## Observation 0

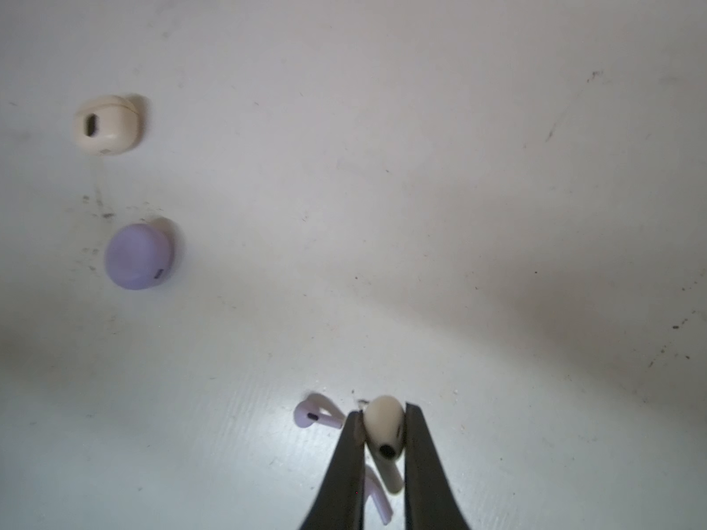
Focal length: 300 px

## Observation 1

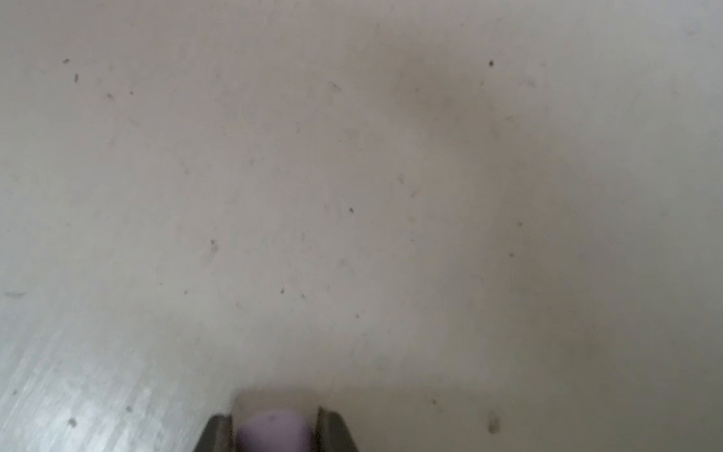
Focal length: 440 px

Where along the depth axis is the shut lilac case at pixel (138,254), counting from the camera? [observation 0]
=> Roughly 25.6 centimetres
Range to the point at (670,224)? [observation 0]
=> Roughly 16.9 centimetres
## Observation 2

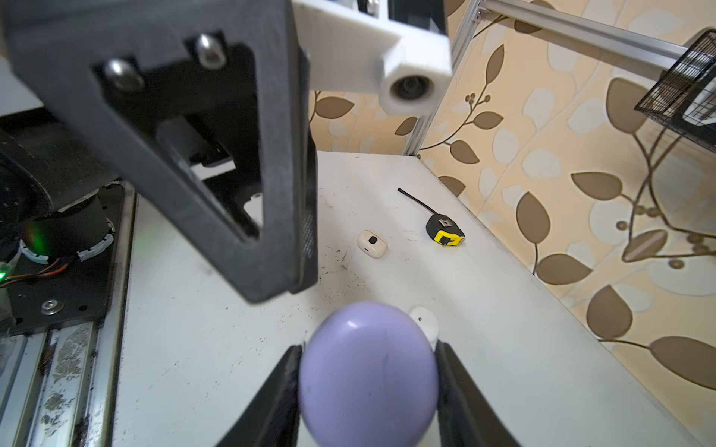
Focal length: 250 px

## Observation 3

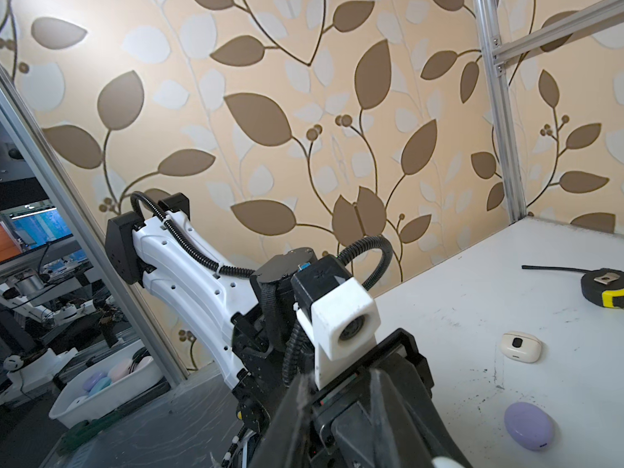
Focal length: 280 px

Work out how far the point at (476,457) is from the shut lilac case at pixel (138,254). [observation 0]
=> Roughly 28.6 centimetres
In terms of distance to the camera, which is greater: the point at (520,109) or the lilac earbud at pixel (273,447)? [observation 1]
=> The point at (520,109)
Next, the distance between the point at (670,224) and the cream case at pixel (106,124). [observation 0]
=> Roughly 43.8 centimetres
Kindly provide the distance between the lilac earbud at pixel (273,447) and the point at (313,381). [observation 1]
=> Roughly 1.6 centimetres
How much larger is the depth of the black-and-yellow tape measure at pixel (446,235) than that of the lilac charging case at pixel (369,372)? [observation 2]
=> Roughly 44.9 centimetres
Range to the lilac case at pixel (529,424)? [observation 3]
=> Roughly 32.1 centimetres
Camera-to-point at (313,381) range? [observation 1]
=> Roughly 10.3 centimetres
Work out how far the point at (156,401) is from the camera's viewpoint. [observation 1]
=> Roughly 9.5 centimetres
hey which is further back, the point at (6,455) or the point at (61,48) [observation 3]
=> The point at (6,455)
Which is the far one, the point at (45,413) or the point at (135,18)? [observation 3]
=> The point at (45,413)
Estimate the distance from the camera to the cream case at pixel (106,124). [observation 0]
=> Roughly 27.8 centimetres
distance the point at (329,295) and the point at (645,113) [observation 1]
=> Roughly 9.0 centimetres
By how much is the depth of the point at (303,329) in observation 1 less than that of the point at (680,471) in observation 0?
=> 4.8 centimetres
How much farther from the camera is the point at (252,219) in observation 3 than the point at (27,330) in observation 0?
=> 37.6 centimetres
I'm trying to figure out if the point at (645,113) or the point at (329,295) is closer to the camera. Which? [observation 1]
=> The point at (329,295)
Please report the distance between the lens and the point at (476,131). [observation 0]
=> Roughly 21.1 centimetres
